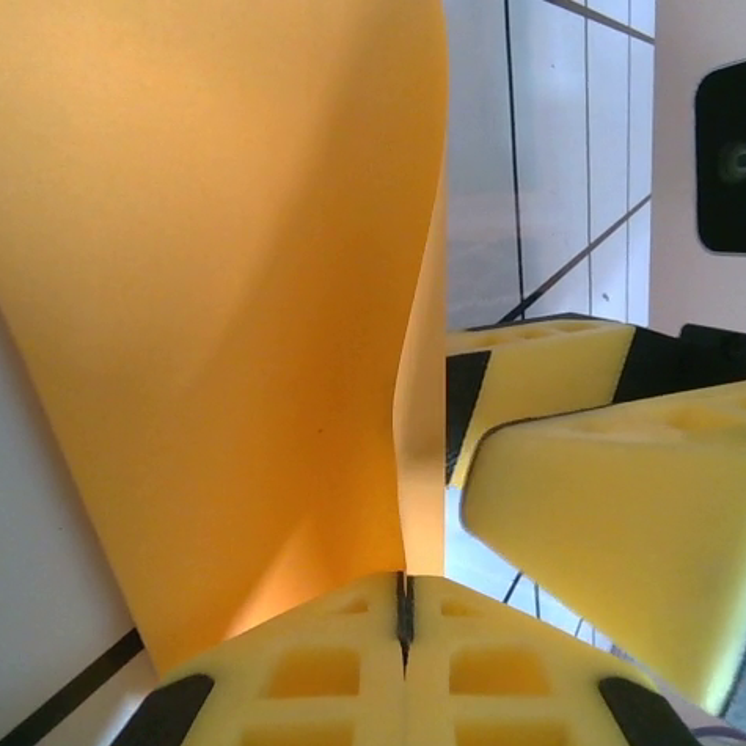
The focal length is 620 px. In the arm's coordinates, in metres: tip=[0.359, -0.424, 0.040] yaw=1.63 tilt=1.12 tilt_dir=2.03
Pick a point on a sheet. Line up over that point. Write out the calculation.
Sheet: at (211, 314)
Going straight down, the gripper lands at: (405, 606)
Gap right in the image ~ -0.013 m
Gap up in the image ~ 0.045 m
Image right, in the arm's axes = (cos(yaw), sin(yaw)) = (cos(1.63), sin(1.63)) = (-0.059, 0.998)
Image up, in the arm's axes = (-sin(yaw), cos(yaw)) = (-0.998, -0.059)
Move = gap right * image right + gap up * image up = -0.013 * (-0.059, 0.998) + 0.045 * (-0.998, -0.059) = (-0.044, -0.016) m
Target = tip + move = (0.359, -0.424) + (-0.044, -0.016) = (0.315, -0.440) m
Distance to move = sqrt((-0.044)**2 + (-0.016)**2) = 0.047 m
Already lined up (within 0.02 m)? 0.047 >= 0.02, so no
